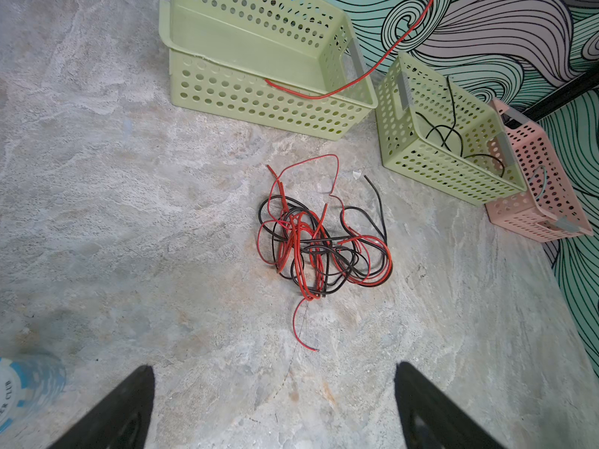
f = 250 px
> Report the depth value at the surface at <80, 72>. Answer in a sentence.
The estimated depth of the surface at <80, 72> from the camera is 10.7 inches.
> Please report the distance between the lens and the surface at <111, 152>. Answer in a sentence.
The depth at the surface at <111, 152> is 10.1 inches.
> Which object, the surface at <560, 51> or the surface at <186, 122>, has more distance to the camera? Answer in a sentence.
In this photo, of the surface at <560, 51> and the surface at <186, 122>, the more distant one is the surface at <560, 51>.
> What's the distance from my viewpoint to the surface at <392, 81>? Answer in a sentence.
Seen from the camera, the surface at <392, 81> lies at a depth of 20.0 inches.
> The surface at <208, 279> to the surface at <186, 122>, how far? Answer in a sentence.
distance from the surface at <208, 279> to the surface at <186, 122> is roughly 7.7 inches
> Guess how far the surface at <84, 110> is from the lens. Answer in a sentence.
The surface at <84, 110> lies at roughly 10.2 inches from the camera.
